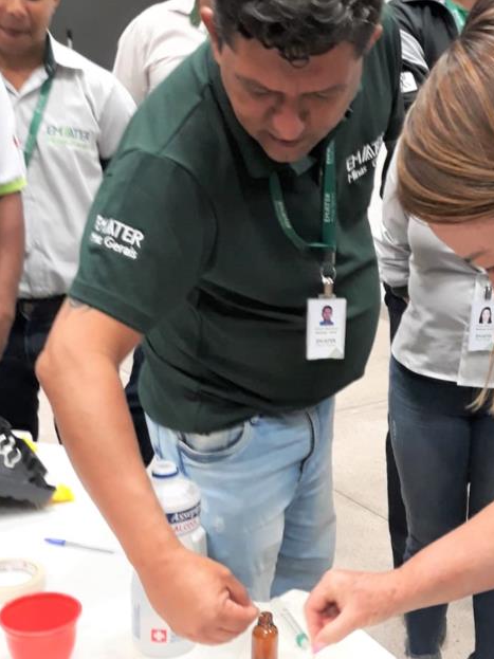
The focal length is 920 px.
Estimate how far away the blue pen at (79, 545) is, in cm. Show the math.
Edges: (44, 540), (116, 551)
Actual span parallel to the image plane: about 11.1 cm
Apparent span = sqrt((116 - 44)^2 + (551 - 540)^2) = 73 px
Depth = focal length * actual span / apparent span = 920 * 11.1 / 73 = 139.9 cm
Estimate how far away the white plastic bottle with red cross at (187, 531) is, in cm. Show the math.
Edges: (174, 463), (146, 655)
Actual span parallel to the image plane: about 24.4 cm
Apparent span = sqrt((174 - 146)^2 + (655 - 463)^2) = 194 px
Depth = focal length * actual span / apparent span = 920 * 24.4 / 194 = 115.7 cm
